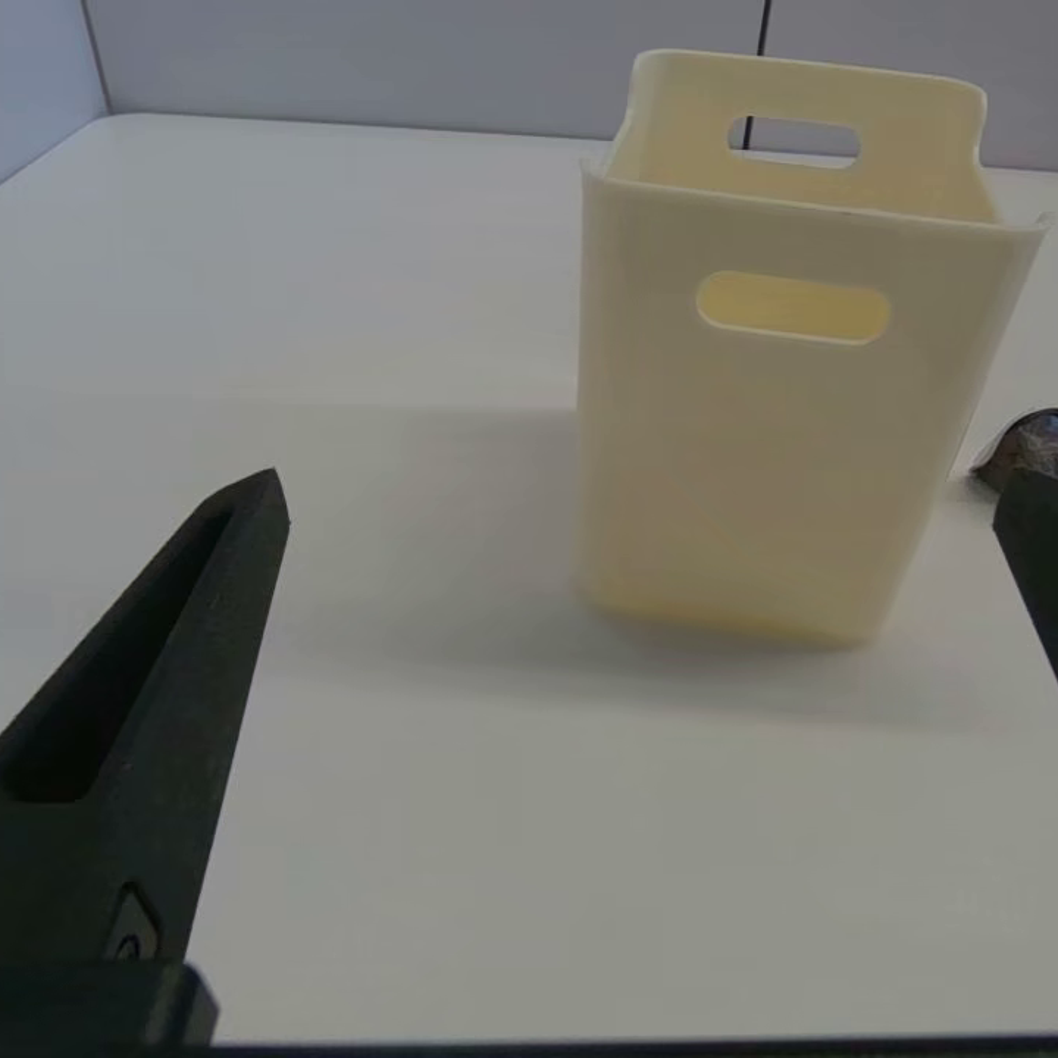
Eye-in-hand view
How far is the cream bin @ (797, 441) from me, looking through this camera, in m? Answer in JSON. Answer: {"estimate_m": 0.227}
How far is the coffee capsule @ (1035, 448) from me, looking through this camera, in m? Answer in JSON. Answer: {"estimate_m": 0.309}
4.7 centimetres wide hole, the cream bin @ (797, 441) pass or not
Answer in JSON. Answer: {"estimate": false}
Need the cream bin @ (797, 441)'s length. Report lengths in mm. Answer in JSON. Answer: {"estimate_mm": 162}
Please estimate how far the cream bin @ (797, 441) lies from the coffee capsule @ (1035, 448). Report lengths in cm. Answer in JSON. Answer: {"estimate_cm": 12.6}
